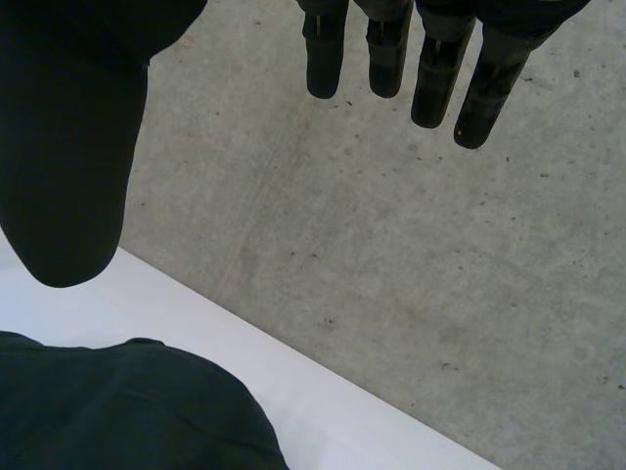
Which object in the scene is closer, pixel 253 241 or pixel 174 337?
pixel 174 337

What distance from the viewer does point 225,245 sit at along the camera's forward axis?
712 millimetres

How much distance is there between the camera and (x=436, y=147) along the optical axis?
2.017 feet

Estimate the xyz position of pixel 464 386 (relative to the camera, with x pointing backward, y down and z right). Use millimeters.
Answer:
(-628, 253, 253)

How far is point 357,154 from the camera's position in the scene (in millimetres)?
645

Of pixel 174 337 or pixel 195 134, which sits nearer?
pixel 174 337

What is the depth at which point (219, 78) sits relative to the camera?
27.29 inches

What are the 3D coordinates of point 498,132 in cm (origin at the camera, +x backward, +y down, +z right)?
(-59.2, -15.3, 29.2)

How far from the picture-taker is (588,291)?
1.891 feet

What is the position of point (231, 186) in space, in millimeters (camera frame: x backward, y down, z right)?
(-701, -82, -142)

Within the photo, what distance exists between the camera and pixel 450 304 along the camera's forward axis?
0.625 meters

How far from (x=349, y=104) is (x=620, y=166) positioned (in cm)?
41.3

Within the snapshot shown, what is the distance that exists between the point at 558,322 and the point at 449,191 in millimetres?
261

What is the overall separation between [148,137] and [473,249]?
620 millimetres

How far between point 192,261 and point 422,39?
1.814ft

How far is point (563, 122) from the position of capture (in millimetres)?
570

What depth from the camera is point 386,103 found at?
0.628 meters

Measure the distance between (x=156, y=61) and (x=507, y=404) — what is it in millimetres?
860

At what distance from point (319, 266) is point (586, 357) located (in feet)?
1.430

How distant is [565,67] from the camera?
56.4 centimetres
